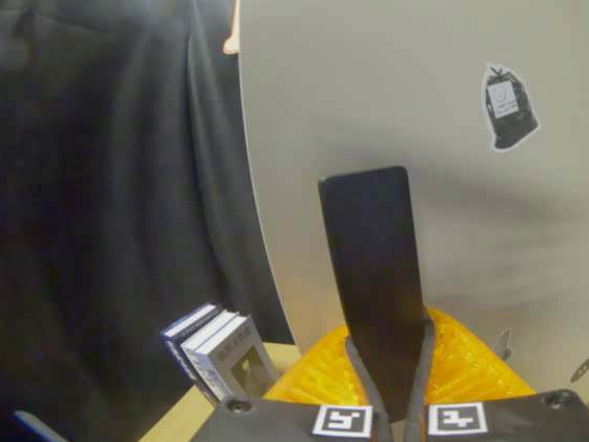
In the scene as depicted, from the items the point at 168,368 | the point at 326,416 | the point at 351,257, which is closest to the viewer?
the point at 326,416

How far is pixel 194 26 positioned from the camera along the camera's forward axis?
86.3 cm

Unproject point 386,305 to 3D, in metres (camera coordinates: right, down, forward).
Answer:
(0.032, 0.036, 0.121)

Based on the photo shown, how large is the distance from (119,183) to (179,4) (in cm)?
63.0

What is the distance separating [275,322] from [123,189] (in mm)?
584

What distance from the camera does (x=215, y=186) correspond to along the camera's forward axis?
0.928m

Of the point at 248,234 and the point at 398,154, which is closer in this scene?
the point at 398,154

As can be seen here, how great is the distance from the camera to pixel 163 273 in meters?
0.883

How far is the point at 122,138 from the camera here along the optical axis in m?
0.782

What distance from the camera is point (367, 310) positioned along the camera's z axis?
0.120 meters

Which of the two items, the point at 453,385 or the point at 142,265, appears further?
the point at 142,265

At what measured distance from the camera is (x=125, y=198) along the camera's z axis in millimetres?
802

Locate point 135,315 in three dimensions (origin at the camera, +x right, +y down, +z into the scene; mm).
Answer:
(-438, 289, 811)

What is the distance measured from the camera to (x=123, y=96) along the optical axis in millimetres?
762

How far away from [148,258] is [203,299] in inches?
8.46

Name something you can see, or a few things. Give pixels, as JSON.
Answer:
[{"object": "tall white shoe cabinet door", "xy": [447, 96]}]

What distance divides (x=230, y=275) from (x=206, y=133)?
1.494ft

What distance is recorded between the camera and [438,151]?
0.424 ft
